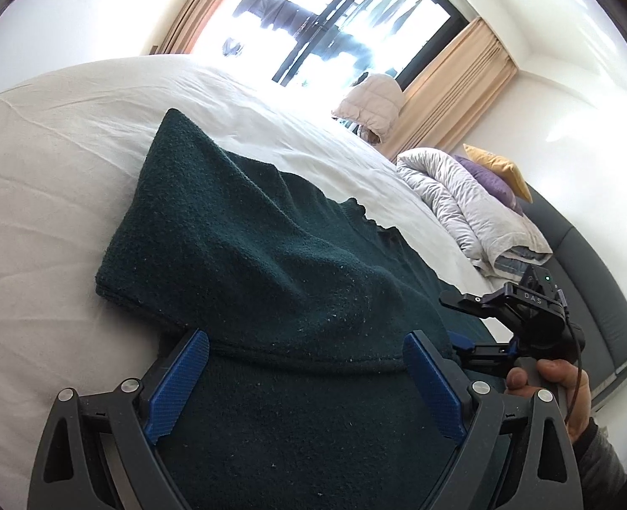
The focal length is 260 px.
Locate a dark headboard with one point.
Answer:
[599, 292]

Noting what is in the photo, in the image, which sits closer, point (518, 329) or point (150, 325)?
point (150, 325)

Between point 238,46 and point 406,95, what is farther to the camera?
point 238,46

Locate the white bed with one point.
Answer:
(52, 191)

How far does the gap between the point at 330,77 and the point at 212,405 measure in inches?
121.24

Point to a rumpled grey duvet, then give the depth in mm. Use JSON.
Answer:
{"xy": [469, 204], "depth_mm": 1021}

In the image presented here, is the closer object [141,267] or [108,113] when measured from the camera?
[141,267]

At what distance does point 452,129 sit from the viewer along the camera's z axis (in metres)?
2.081

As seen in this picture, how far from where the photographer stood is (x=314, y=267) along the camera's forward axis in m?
0.181

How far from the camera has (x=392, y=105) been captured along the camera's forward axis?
1.844 m

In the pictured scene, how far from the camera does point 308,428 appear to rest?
112 mm

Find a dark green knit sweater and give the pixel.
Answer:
(271,267)

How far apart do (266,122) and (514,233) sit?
3.429 ft

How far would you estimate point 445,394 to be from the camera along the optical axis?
71mm

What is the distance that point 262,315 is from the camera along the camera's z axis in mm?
135

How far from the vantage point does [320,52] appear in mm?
2181

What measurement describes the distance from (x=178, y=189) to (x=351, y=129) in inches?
88.39

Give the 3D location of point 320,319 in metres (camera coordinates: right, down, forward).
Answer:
(0.005, 0.040, 0.158)

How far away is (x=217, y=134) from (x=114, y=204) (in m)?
0.199

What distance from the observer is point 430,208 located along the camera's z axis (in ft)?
4.105

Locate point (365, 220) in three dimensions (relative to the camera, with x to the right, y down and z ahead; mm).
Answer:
(74, -50, 363)
